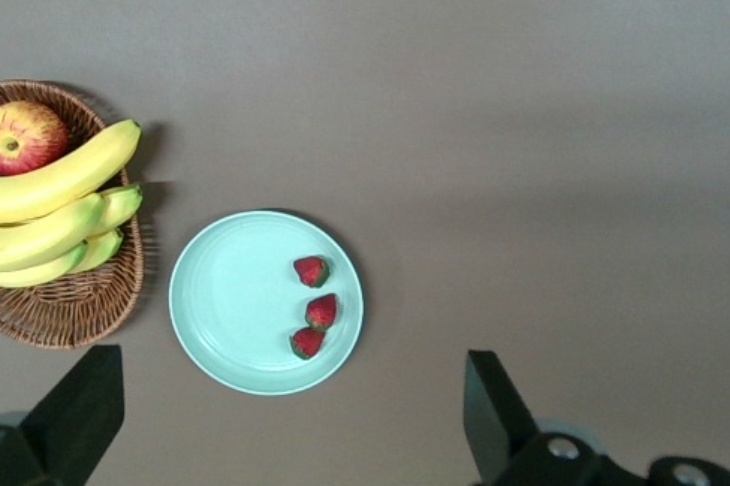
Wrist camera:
To approach the small red strawberry at pixel [313, 269] from the side facing the red-yellow apple at pixel [23, 135], do I come in from the left or right, in the camera view?

Left

If you traced a finger across the picture starting from its right side, would it hit the small red strawberry at pixel [313, 269] after the red-yellow apple at pixel [23, 135]?

No

